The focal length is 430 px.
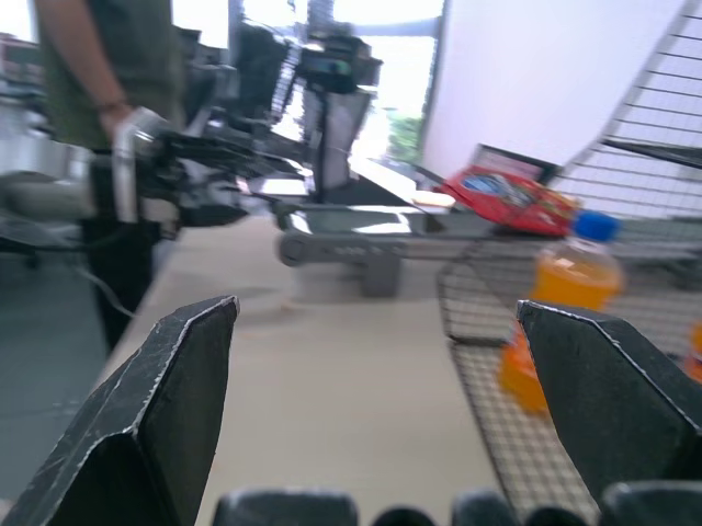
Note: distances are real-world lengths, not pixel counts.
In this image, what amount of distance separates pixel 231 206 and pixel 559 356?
38.7 centimetres

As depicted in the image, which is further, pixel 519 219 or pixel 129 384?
pixel 519 219

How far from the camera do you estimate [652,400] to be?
0.06 meters

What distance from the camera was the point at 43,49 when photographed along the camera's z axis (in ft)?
2.87

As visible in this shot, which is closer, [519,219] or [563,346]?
[563,346]

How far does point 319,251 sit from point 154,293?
172 millimetres

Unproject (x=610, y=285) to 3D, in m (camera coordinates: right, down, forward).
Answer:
(0.195, 0.017, 0.316)

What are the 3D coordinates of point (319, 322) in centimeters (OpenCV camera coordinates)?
(-2.4, 5.8, 42.4)

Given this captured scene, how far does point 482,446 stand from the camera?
310mm

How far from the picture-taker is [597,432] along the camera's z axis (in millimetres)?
75

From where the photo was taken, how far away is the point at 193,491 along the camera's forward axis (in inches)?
2.78

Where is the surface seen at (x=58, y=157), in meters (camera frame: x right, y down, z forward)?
(-0.251, -0.093, 0.378)

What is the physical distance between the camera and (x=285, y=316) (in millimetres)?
428

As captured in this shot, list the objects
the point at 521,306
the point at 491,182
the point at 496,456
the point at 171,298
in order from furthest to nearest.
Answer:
the point at 491,182 → the point at 171,298 → the point at 496,456 → the point at 521,306

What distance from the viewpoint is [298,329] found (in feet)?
1.35

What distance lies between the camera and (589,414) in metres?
0.08

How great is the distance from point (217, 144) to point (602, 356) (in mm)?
392

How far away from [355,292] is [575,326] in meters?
0.40

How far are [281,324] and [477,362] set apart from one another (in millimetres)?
184

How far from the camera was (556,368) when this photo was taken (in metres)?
0.09

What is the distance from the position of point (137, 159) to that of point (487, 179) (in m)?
0.46

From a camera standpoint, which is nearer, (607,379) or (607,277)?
(607,379)

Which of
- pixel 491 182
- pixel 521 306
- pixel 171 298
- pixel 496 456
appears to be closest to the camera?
pixel 521 306
